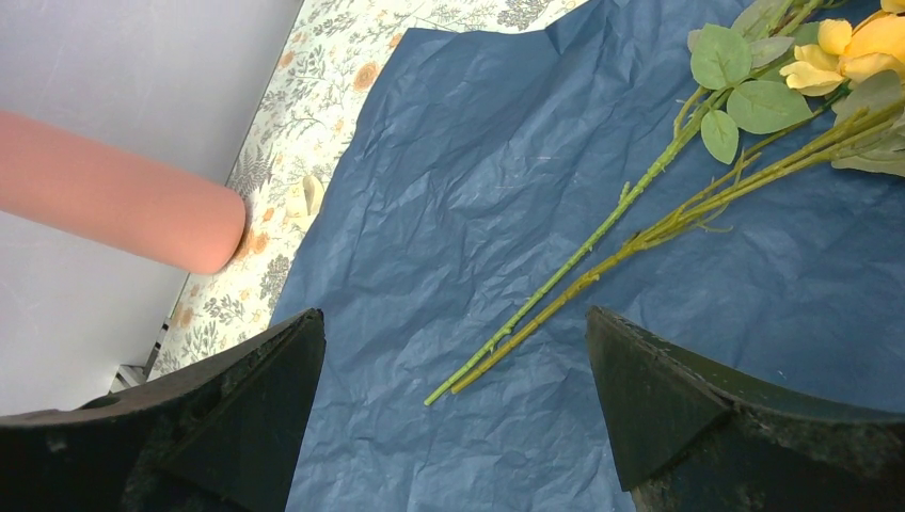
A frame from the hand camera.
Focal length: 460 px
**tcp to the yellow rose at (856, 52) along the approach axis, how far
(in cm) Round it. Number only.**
15

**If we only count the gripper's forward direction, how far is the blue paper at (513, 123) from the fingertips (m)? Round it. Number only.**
0.24

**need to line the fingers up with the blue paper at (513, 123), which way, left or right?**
right

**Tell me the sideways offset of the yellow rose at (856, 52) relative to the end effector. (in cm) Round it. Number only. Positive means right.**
20

